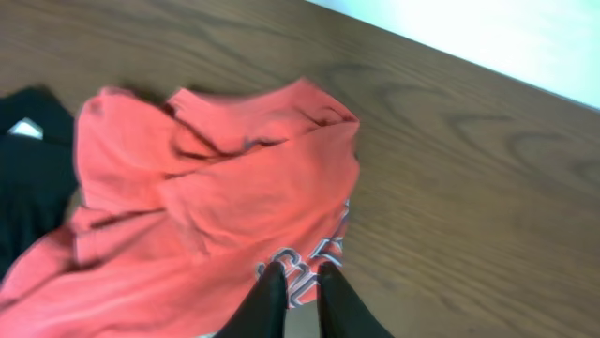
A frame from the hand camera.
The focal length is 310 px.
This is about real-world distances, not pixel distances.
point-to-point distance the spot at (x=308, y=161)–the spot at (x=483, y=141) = 10 inches
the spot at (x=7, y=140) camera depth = 14 inches
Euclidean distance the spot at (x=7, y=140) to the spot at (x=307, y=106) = 14 inches
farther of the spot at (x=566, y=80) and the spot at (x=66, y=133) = the spot at (x=566, y=80)
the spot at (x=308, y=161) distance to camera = 14 inches
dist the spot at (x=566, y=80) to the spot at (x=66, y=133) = 27 inches
